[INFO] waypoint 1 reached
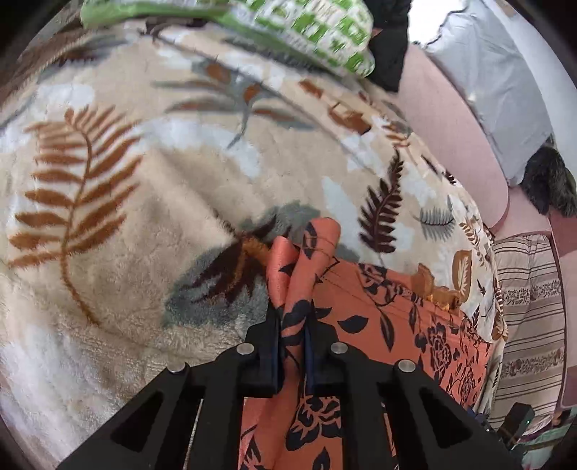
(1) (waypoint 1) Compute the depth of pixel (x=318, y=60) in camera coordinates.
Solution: Measured from the camera, pixel (x=318, y=60) is 23.6 cm away.
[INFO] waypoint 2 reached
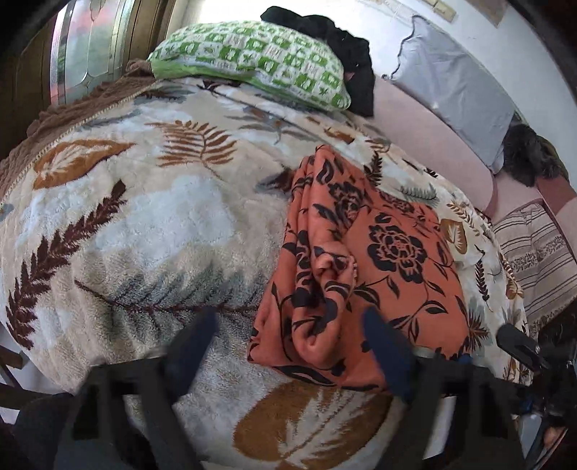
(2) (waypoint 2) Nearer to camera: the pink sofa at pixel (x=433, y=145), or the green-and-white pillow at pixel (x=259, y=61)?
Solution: Of the pink sofa at pixel (x=433, y=145) and the green-and-white pillow at pixel (x=259, y=61), the one in front from the camera's view is the green-and-white pillow.
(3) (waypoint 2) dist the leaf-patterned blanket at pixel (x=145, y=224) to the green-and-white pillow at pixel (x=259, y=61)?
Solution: The actual distance between the leaf-patterned blanket at pixel (x=145, y=224) and the green-and-white pillow at pixel (x=259, y=61) is close to 43.1 cm.
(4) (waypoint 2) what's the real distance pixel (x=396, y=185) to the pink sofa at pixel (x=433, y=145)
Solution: The 3D distance between pixel (x=396, y=185) and the pink sofa at pixel (x=433, y=145) comes to 32.4 cm.
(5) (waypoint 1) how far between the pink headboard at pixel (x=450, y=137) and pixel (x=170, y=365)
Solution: Between the pink headboard at pixel (x=450, y=137) and pixel (x=170, y=365), the distance is 62.0 cm.
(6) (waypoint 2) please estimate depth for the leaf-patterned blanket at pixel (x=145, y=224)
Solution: The leaf-patterned blanket at pixel (x=145, y=224) appears at a camera distance of 16.2 cm.
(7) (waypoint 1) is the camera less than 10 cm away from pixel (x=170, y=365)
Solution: Yes.
